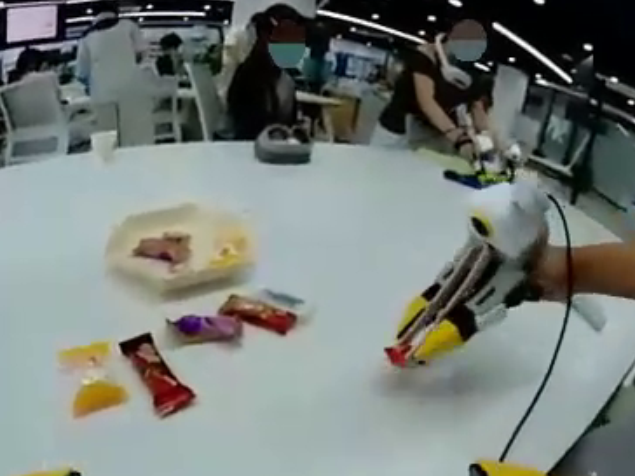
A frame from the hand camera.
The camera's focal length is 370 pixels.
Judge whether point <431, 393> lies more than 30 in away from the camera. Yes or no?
no
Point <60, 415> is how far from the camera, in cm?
24.0 cm
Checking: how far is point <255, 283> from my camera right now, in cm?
47.6 cm
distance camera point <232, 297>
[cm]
43.2 cm
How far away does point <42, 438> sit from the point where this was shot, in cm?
21.4 cm
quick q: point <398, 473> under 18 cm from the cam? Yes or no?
no
